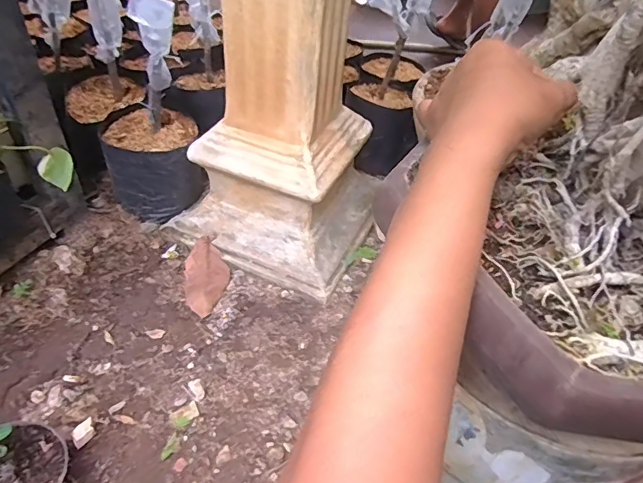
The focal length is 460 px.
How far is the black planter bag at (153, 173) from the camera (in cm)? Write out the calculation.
Edge pixels: (116, 112), (175, 216)
Real span: about 22.4 cm
Span in the image = sqrt((175 - 116)^2 + (216 - 112)^2) = 120 px
Depth = focal length * real span / span in the image = 460 * 22.4 / 120 = 85.9 cm
